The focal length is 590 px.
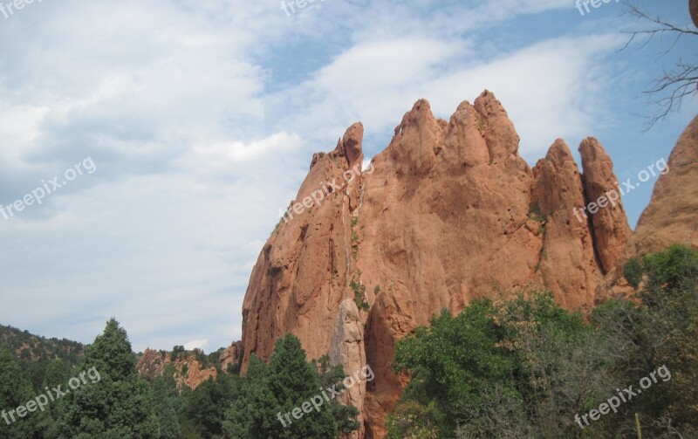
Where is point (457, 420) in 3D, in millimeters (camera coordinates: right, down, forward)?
(4040, 7464, 21953)

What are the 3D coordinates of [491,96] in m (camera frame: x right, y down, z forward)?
(12.20, -10.52, 50.47)

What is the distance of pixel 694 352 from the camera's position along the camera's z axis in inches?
532

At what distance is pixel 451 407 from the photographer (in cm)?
2261

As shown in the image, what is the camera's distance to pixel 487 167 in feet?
154

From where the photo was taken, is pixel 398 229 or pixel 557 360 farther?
pixel 398 229

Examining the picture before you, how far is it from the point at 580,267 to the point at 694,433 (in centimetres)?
2795

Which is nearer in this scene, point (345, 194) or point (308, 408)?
point (308, 408)

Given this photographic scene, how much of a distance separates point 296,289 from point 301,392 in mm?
20495

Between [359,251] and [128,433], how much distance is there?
30.1m

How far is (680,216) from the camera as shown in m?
31.9

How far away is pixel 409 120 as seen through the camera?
54625 mm

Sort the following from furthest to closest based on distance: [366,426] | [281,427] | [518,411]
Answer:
1. [366,426]
2. [281,427]
3. [518,411]

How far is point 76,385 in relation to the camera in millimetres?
23422

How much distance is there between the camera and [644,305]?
18750 millimetres

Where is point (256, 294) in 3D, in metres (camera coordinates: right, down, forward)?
(-9.84, 7.95, 62.50)

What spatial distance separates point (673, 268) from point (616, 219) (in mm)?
12805

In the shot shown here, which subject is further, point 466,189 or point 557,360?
point 466,189

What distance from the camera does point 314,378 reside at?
32.8 metres

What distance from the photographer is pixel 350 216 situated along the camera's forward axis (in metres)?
54.1

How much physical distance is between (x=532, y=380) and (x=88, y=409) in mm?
17047

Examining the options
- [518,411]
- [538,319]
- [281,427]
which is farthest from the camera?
[281,427]

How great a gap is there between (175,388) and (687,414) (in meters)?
72.0
